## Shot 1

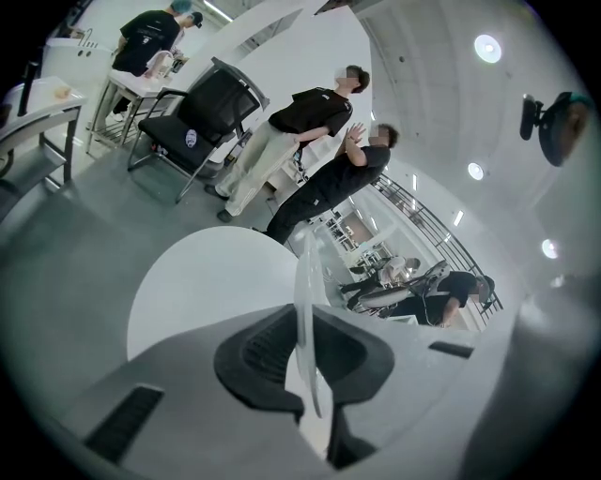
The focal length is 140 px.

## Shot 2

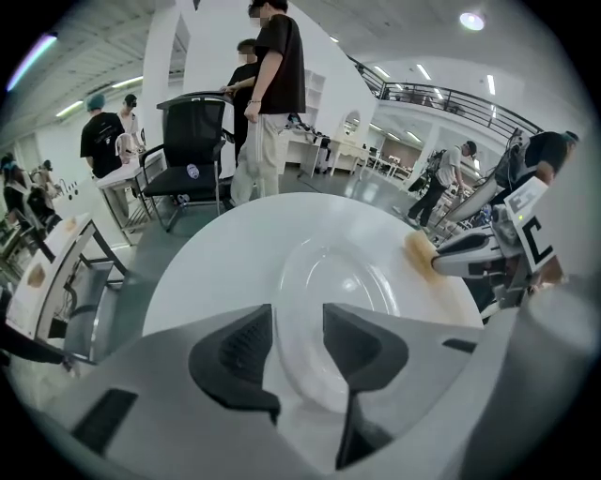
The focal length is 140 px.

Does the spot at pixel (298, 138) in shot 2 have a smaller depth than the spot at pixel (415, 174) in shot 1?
yep

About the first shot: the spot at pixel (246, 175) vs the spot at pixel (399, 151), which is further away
the spot at pixel (399, 151)

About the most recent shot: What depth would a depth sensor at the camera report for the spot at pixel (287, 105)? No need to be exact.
~2 ft

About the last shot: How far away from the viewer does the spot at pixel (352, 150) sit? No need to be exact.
~9 ft

